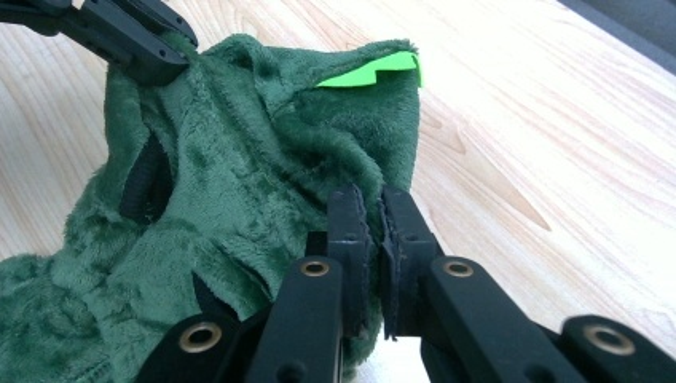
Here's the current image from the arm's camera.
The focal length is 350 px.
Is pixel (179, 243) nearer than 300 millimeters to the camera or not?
yes
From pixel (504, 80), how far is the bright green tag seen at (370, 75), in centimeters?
19.0 centimeters
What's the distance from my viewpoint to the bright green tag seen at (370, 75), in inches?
4.9 inches
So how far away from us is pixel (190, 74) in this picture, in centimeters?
14.0 centimeters
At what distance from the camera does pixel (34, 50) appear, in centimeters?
27.2 centimeters
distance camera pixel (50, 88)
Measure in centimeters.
25.6 centimeters
